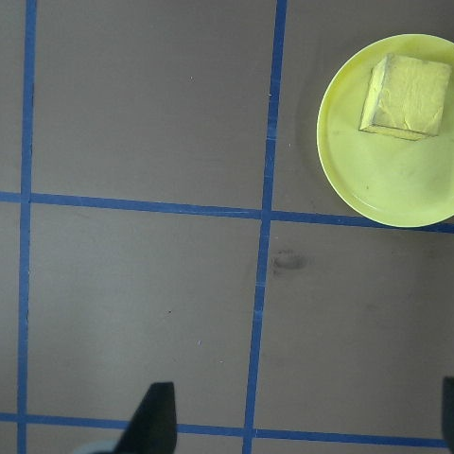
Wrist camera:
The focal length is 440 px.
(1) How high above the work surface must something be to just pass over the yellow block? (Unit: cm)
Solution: It reaches 6.1 cm.
